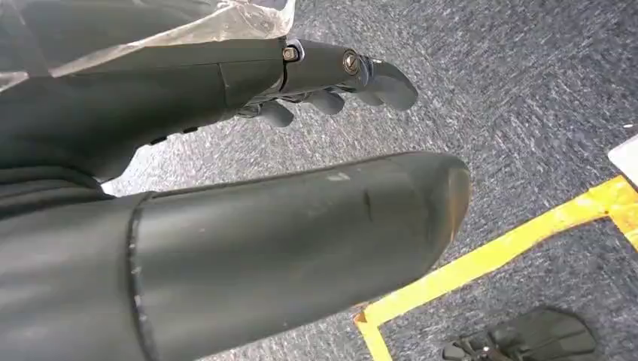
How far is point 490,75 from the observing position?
529mm

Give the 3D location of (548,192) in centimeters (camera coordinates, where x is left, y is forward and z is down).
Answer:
(-33.2, 47.5, 1.6)

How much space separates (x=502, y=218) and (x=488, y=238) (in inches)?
1.51

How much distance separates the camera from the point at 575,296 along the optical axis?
1.466ft

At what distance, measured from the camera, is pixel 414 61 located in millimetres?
604

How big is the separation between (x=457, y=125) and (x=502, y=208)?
0.514 ft

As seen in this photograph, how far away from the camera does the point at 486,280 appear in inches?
20.38

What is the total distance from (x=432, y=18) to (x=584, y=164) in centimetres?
35.3

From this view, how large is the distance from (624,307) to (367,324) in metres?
0.40

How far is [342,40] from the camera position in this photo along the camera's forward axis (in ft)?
2.27

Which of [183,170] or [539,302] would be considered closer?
[539,302]

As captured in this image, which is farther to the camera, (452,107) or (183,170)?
(183,170)

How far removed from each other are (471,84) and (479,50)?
0.195ft

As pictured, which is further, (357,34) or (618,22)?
(357,34)

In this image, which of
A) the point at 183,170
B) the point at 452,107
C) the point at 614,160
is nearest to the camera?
the point at 614,160

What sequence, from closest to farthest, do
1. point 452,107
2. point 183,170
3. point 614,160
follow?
point 614,160, point 452,107, point 183,170

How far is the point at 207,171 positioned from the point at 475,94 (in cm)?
71.4

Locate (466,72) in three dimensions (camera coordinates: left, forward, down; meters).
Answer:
(-0.245, 0.551, -0.189)

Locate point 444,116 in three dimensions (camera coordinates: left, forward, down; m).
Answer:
(-0.212, 0.569, -0.117)

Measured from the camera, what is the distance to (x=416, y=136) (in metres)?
0.59

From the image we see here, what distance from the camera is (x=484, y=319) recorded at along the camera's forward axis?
514 millimetres

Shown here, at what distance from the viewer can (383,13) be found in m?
0.65

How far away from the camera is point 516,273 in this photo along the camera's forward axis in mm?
493
